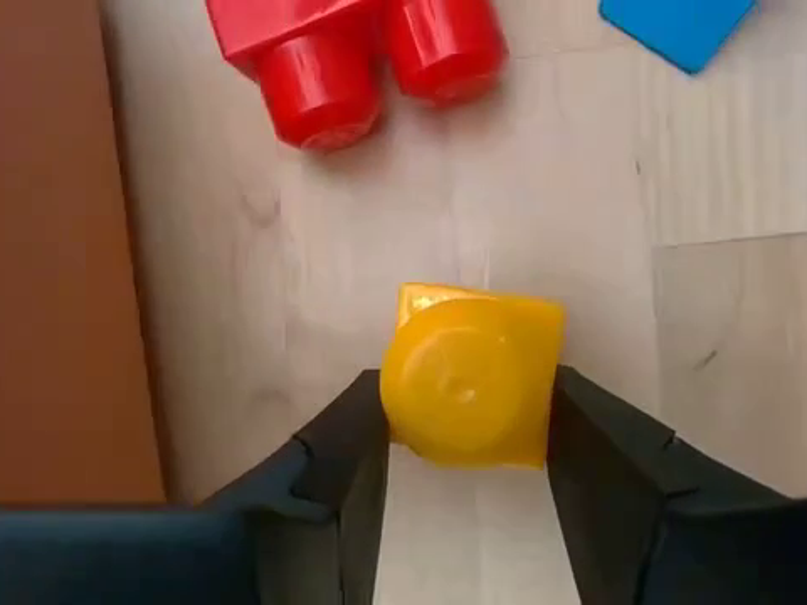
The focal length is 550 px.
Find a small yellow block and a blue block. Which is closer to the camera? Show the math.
Small yellow block: at (469, 363), depth ≈ 8.7 cm
Blue block: at (683, 27), depth ≈ 12.8 cm
Compare the depths: 8.7 < 12.8
Closer: small yellow block
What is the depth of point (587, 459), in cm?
8.0
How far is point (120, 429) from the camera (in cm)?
11.2
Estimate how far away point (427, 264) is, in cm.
13.9
